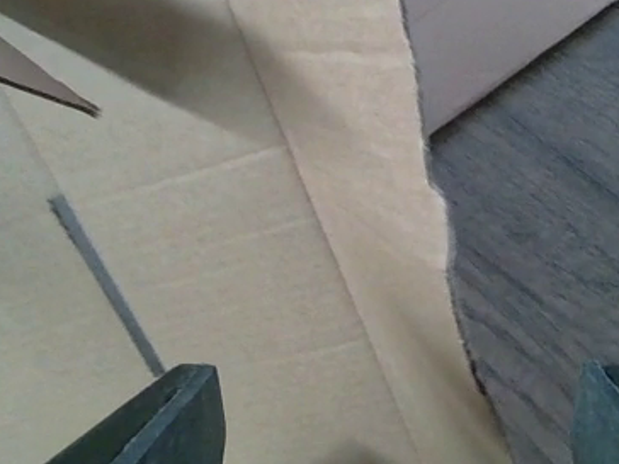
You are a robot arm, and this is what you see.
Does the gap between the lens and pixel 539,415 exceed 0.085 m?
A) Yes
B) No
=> A
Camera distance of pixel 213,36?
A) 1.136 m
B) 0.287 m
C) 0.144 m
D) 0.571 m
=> C
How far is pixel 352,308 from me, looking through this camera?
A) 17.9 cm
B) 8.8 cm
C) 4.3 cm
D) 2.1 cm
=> A
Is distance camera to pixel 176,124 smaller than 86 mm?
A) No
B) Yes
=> A
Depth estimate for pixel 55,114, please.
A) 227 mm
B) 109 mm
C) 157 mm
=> C
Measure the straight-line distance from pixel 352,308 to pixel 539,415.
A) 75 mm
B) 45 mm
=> A
